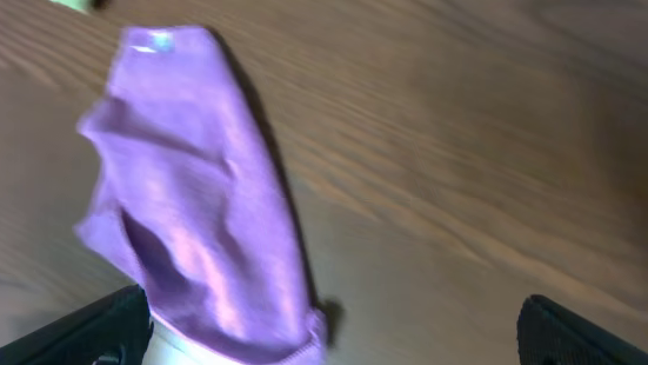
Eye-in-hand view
- From where this photo was taken, how far away is the surface at (211, 65)?
- 35.7 centimeters
- how far between the surface at (304, 156) and the surface at (572, 218)
- 24.5 centimeters
- For the log: distance between the surface at (305, 204) and the surface at (172, 21)?
- 23.1 centimeters
